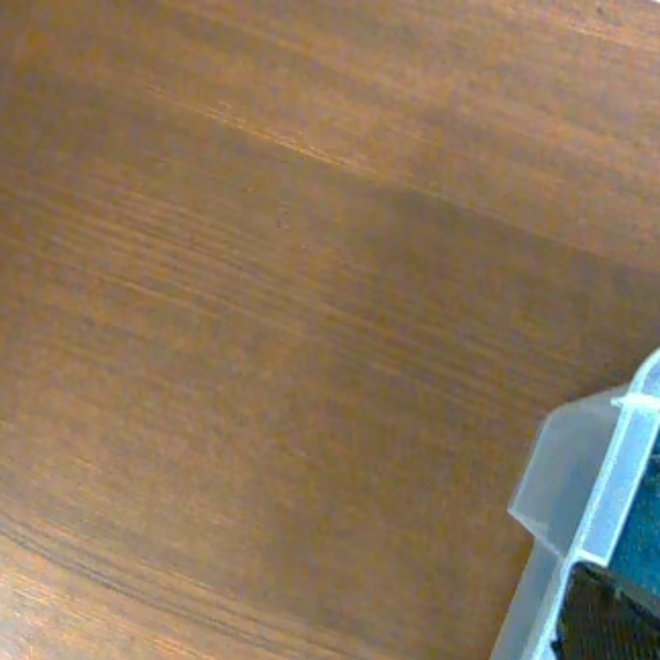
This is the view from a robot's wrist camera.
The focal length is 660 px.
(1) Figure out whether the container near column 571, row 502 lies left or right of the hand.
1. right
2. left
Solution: 1
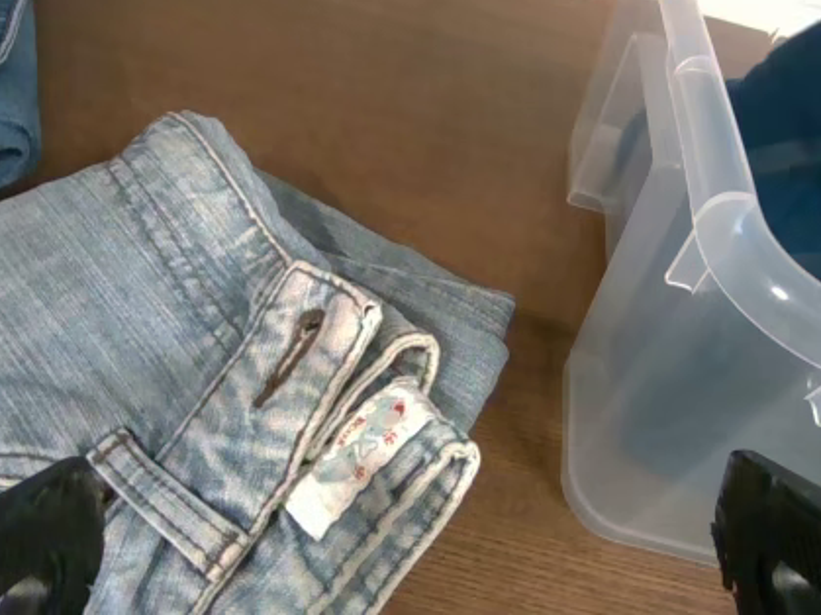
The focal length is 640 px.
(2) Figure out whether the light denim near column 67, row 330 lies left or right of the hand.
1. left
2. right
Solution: 1
